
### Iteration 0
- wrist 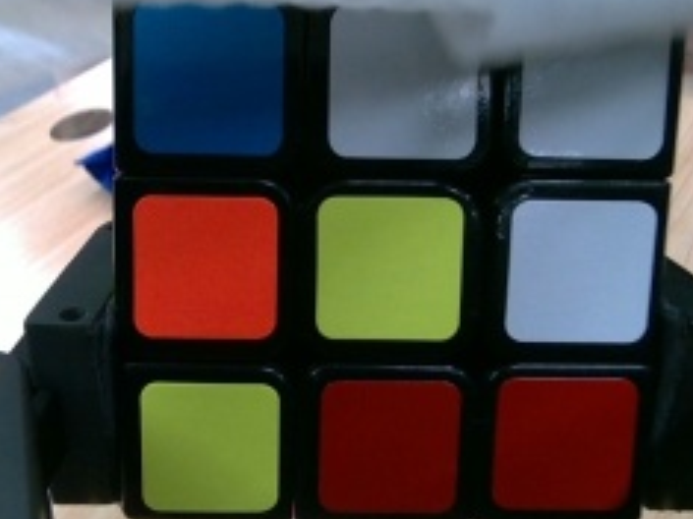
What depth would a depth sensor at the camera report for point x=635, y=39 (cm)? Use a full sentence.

The estimated depth of point x=635, y=39 from the camera is 7.1 cm.


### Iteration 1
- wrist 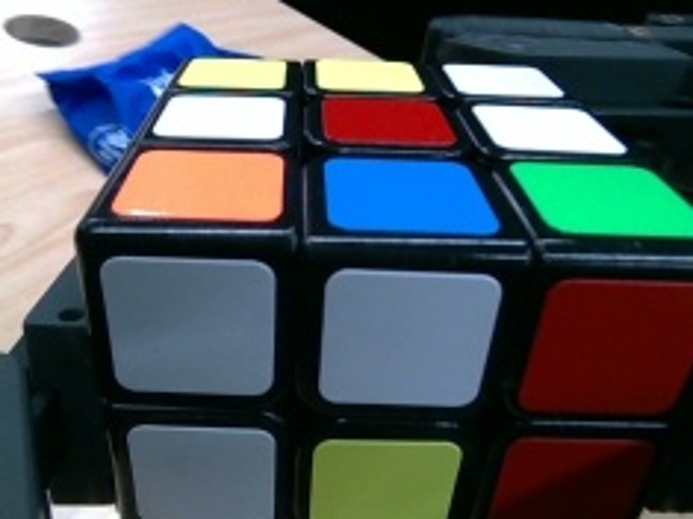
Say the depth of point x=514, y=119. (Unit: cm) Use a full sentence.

The depth of point x=514, y=119 is 8.6 cm.

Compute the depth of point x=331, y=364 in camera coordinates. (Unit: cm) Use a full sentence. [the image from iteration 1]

Relative to the camera, point x=331, y=364 sits at a depth of 6.7 cm.

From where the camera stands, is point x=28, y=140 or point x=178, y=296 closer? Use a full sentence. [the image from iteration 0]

In the comparison between point x=28, y=140 and point x=178, y=296, the closer to the camera is point x=178, y=296.

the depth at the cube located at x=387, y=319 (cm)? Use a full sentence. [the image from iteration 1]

The cube located at x=387, y=319 has a depth from the camera of 6.4 cm.

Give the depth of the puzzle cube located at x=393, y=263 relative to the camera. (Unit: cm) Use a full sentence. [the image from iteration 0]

The distance from the camera to the puzzle cube located at x=393, y=263 is 7.5 cm.

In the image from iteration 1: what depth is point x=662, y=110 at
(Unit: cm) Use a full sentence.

Looking through the camera, point x=662, y=110 is about 10.7 cm away.

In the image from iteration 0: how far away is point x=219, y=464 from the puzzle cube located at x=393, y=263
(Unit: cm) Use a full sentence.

Measured point to point, the puzzle cube located at x=393, y=263 and point x=219, y=464 are 3.3 cm apart.

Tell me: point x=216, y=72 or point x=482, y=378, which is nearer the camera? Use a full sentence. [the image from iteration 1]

Comparing point x=216, y=72 and point x=482, y=378, the smaller distance from the camera belongs to point x=482, y=378.

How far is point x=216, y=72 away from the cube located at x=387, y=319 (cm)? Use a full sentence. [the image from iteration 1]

The real-world distance between point x=216, y=72 and the cube located at x=387, y=319 is approximately 5.1 cm.

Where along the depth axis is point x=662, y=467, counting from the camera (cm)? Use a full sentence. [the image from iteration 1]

Along the camera's viewing axis, point x=662, y=467 is 7.7 cm out.

